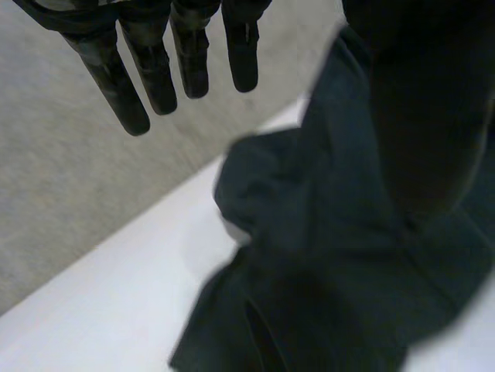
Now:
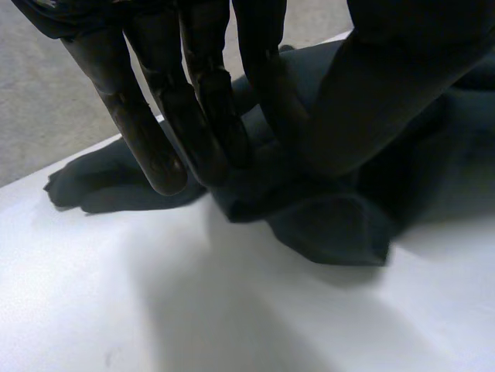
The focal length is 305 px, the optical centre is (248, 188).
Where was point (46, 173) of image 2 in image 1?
[142, 222]
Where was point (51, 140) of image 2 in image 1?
[140, 195]
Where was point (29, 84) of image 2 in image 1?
[122, 156]
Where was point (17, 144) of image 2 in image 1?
[118, 202]
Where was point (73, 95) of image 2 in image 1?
[152, 158]
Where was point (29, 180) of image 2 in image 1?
[131, 229]
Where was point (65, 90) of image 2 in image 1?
[146, 155]
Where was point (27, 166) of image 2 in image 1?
[126, 217]
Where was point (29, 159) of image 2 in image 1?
[126, 212]
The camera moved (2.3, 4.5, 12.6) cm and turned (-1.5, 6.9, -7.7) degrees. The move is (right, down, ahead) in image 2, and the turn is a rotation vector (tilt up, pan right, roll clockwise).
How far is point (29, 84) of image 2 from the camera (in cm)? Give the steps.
Match in image 1: (122, 156)
Lens distortion: small
Corrected for the turn = (122, 156) rotated by (1.5, -6.9, 7.7) degrees = (83, 126)
Parallax in x = 83 - 29 = 54 px
Pixels from centre = 83 - 248 = -165 px
Depth = (focal length * move right - pixels from centre * move ahead) / parallax = (305 * 2.3 - (-165) * 12.6) / 54 = (701.5 - (-2079)) / 54 = 2780.5 / 54 = 51.5 cm
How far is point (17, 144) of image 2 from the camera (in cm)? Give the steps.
Match in image 1: (118, 202)
Lens distortion: small
Corrected for the turn = (118, 202) rotated by (1.5, -6.9, 7.7) degrees = (72, 173)
Parallax in x = 72 - 17 = 55 px
Pixels from centre = 72 - 248 = -176 px
Depth = (focal length * move right - pixels from centre * move ahead) / parallax = (305 * 2.3 - (-176) * 12.6) / 55 = (701.5 - (-2217.6)) / 55 = 2919.1 / 55 = 53.1 cm
